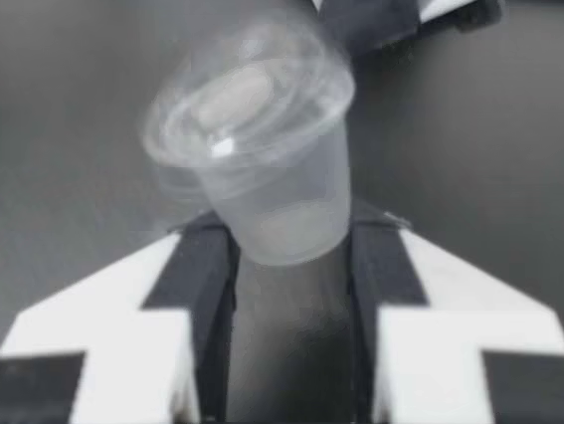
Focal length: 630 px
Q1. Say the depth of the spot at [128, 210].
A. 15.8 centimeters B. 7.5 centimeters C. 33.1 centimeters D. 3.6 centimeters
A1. C. 33.1 centimeters

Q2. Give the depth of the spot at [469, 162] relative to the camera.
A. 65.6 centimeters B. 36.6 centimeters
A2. B. 36.6 centimeters

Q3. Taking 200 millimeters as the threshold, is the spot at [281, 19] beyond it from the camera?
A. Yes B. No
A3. A. Yes

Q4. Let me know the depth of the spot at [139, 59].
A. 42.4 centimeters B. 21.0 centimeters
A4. A. 42.4 centimeters

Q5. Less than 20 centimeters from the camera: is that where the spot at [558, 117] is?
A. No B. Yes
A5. A. No

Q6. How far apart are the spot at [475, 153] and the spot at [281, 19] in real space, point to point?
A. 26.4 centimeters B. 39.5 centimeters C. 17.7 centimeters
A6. C. 17.7 centimeters

